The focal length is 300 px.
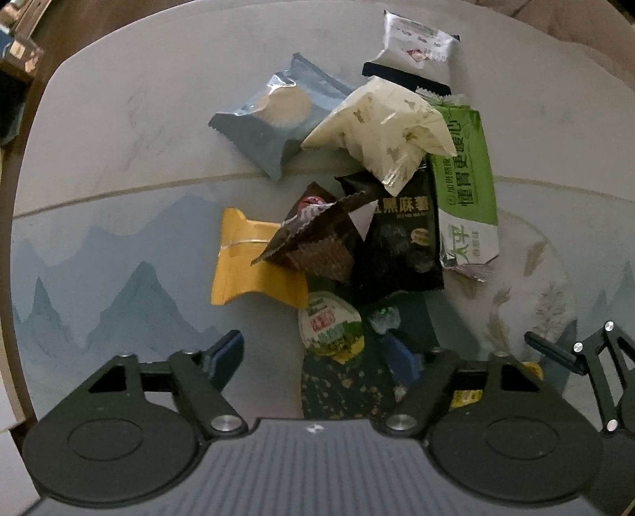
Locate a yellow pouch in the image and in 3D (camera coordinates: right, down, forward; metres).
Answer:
(247, 260), at (-0.034, -0.002, 0.149)

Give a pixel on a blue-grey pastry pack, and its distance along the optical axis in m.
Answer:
(274, 118), 0.156 m

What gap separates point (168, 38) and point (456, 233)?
26.6cm

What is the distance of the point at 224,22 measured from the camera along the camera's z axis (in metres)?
0.17

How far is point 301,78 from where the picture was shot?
0.558ft

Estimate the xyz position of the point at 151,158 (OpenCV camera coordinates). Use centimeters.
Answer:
(-11.3, -7.4, 17.6)

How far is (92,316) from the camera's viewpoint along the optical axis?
0.596 feet

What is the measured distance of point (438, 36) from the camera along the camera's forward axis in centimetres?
15.4

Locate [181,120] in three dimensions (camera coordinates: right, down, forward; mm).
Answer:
(-91, -100, 175)

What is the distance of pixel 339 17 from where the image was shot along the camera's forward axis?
6.67 inches

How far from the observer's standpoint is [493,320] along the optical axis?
177 millimetres

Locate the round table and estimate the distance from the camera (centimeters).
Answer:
[99, 158], 17.7 centimeters

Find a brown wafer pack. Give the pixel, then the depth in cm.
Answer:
(317, 242), 13.5 cm

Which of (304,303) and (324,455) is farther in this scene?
(304,303)

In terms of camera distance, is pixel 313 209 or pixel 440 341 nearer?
pixel 313 209

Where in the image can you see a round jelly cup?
[329, 324]

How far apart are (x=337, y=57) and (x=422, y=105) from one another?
86mm

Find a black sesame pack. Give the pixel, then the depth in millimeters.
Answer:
(404, 242), 149 millimeters

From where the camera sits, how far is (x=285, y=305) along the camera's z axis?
0.586ft

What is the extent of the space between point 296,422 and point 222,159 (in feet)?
0.54

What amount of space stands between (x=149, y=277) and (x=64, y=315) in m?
0.10

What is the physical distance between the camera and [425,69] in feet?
0.51
